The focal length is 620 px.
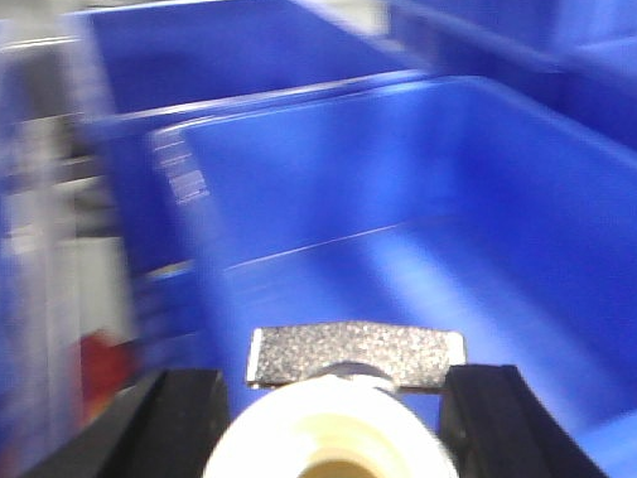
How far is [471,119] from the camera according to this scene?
614mm

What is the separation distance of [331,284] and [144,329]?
179mm

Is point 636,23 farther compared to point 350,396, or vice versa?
point 636,23

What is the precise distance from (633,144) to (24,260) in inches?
22.92

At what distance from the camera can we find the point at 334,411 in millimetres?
103

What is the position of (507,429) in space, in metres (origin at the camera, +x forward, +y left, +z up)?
(0.087, -0.027, -0.027)

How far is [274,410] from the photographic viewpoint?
10.2cm

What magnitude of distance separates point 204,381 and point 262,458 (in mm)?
17

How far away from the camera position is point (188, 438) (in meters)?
0.09

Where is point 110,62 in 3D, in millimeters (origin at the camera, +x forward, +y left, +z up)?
(878, 299, 254)

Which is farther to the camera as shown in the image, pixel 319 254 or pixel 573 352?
pixel 319 254

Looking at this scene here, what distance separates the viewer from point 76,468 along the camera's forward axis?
0.08m

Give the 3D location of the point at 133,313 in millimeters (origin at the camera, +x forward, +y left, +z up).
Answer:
(585, 177, -71)

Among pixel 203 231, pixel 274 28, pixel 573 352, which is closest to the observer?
pixel 203 231

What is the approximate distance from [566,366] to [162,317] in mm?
360

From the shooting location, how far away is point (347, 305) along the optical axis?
1.862 feet

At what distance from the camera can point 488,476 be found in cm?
8.0

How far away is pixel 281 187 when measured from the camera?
592 millimetres

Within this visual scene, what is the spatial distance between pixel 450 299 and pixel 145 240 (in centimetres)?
29.9

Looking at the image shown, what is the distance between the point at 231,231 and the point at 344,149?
13.8 centimetres

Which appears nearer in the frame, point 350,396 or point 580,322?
point 350,396

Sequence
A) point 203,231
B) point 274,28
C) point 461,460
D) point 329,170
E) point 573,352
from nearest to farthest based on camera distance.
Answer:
point 461,460 < point 203,231 < point 573,352 < point 329,170 < point 274,28

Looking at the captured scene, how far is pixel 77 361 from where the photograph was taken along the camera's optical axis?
0.52 meters
